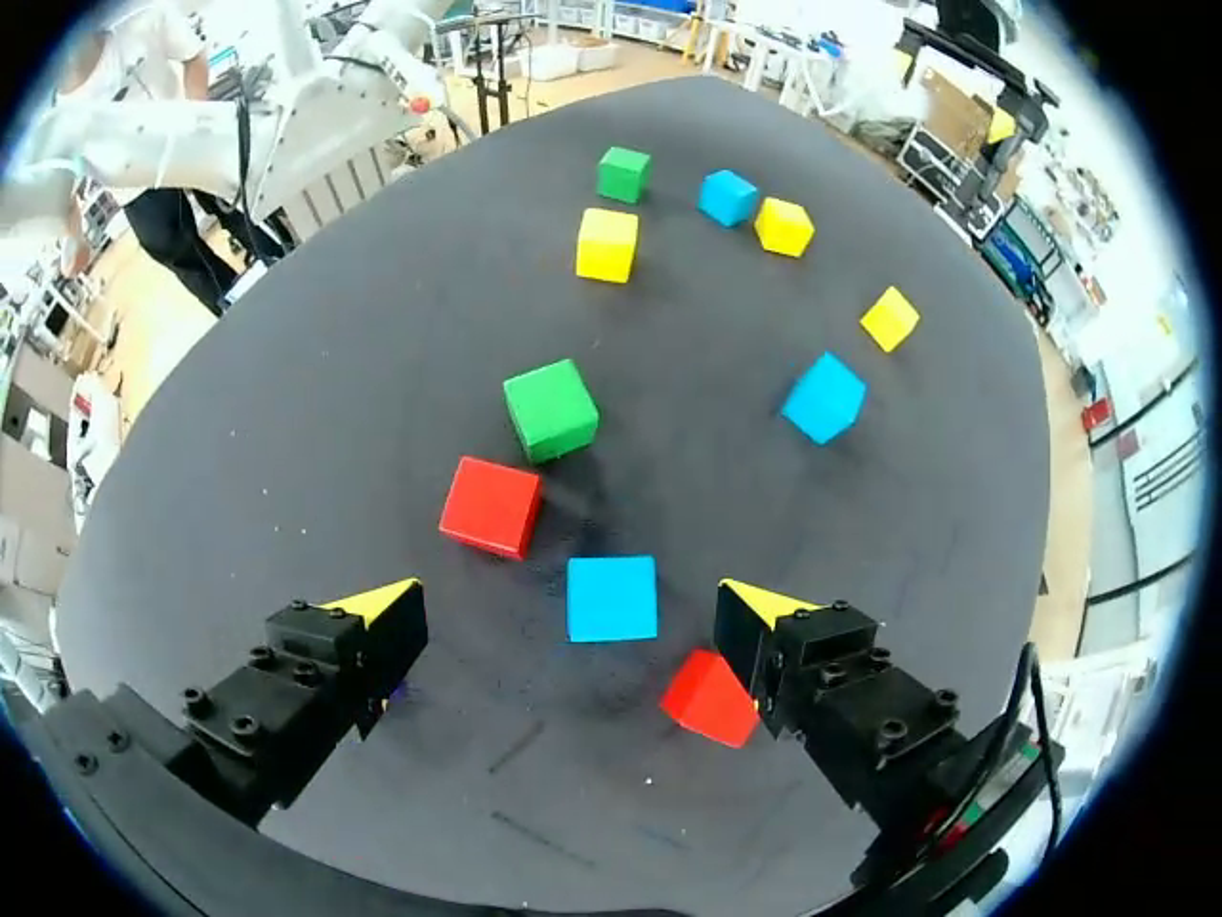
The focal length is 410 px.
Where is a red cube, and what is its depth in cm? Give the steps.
Position in the image: (493, 501)
Opposite edges: (449, 494), (534, 519)
Size in the image = sqrt((534 - 449)^2 + (519 - 494)^2) = 89 px
True size ≈ 3.2 cm
Distance = focal length * true size / size in the image = 410 * 3.2 / 89 = 14.7 cm
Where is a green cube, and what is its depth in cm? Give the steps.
Position in the image: (554, 411)
Opposite edges: (514, 425), (588, 396)
Size in the image = sqrt((588 - 514)^2 + (425 - 396)^2) = 79 px
True size ≈ 3.1 cm
Distance = focal length * true size / size in the image = 410 * 3.1 / 79 = 16.1 cm
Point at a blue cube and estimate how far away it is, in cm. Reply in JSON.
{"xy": [613, 591], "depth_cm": 13.3}
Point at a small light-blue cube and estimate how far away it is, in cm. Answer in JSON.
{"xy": [728, 195], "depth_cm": 23.0}
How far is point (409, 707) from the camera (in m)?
0.134
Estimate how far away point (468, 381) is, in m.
0.192
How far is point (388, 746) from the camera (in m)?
0.125
